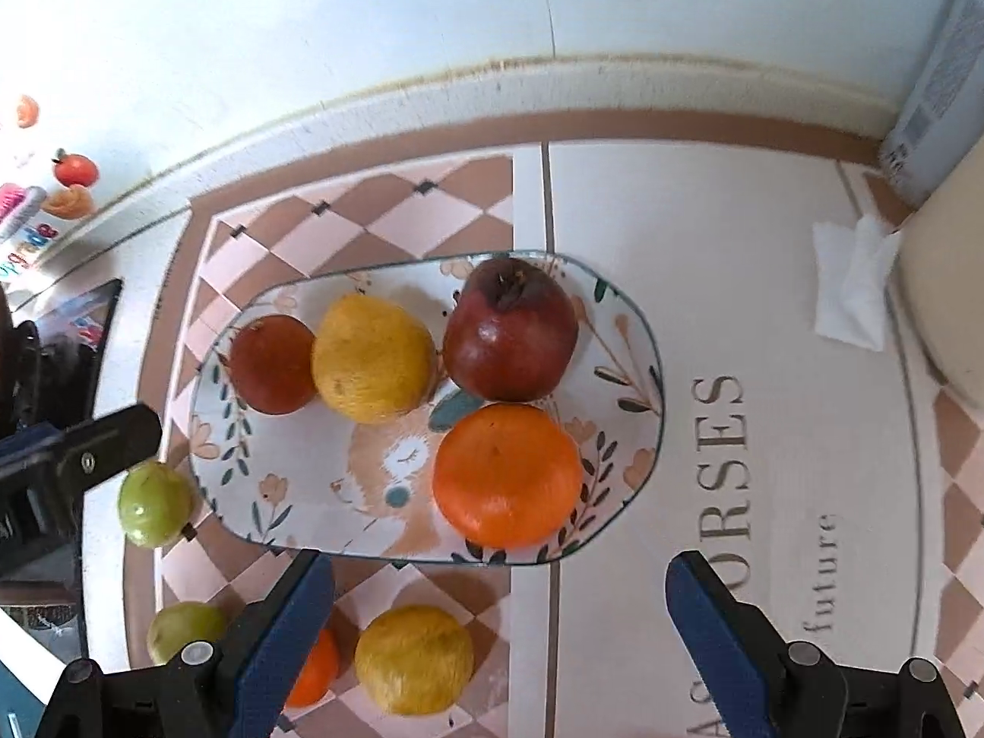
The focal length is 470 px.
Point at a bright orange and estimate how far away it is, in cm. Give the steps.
Pixel: (507, 469)
Edge pixels: (455, 528), (558, 425)
Span in the image = sqrt((558 - 455)^2 + (528 - 425)^2) = 146 px
Real span ≈ 6.0 cm
Depth = focal length * real span / span in the image = 470 * 6.0 / 146 = 19.3 cm
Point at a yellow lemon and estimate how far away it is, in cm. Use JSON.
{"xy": [415, 654], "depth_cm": 18.2}
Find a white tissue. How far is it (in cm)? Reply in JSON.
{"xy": [853, 260], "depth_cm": 20.7}
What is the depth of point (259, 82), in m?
0.24
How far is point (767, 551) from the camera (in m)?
0.21
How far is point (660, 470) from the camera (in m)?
0.23
